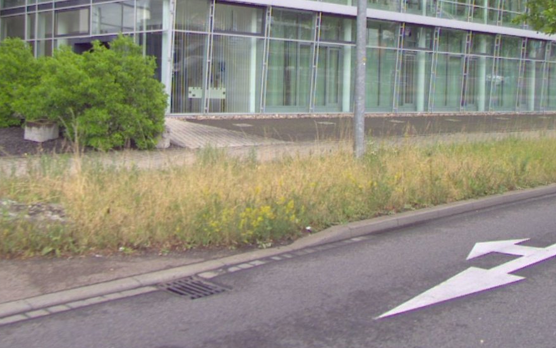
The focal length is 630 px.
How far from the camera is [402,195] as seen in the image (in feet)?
29.8

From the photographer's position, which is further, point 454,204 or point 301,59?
point 301,59

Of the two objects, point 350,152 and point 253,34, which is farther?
point 253,34

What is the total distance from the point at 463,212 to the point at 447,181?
0.74m

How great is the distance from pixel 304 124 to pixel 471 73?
15838 millimetres

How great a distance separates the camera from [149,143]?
14007 millimetres

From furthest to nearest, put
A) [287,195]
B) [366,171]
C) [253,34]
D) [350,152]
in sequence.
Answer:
[253,34]
[350,152]
[366,171]
[287,195]

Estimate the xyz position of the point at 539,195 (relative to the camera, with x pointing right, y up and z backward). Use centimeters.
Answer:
(423, -29, -1116)

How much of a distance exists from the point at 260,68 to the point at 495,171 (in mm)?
14001

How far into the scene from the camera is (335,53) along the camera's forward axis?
2739 cm

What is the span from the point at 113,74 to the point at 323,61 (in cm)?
1503

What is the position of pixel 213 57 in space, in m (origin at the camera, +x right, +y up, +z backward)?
(-2.24, 3.88, -21.41)

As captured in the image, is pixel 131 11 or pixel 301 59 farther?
pixel 301 59

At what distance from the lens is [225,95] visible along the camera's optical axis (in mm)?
23940

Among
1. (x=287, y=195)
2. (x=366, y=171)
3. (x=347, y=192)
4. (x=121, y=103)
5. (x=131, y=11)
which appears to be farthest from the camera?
(x=131, y=11)

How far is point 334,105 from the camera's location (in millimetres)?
27273

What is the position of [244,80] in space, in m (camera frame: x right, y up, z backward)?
(-1.33, 3.53, -24.42)

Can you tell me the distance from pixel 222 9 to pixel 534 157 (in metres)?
14.3

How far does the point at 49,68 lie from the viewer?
530 inches

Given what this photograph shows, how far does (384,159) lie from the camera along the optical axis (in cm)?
1149

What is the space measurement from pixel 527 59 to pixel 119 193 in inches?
1287

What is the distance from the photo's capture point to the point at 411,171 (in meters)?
9.87

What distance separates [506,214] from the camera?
9260mm
